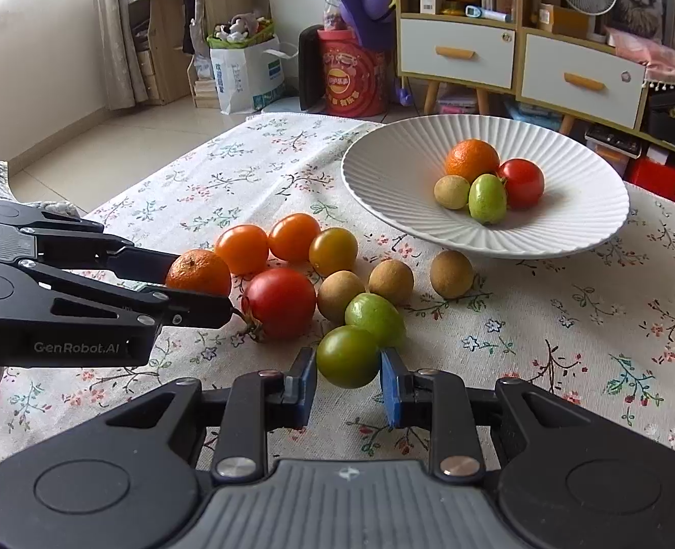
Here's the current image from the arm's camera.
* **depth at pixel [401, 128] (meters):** 0.307
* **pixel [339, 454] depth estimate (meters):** 0.149
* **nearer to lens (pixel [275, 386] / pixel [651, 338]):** pixel [275, 386]
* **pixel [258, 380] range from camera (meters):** 0.091
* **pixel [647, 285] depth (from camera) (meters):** 0.199
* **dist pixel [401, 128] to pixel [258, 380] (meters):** 0.275
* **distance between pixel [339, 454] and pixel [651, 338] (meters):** 0.192
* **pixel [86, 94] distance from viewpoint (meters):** 1.698
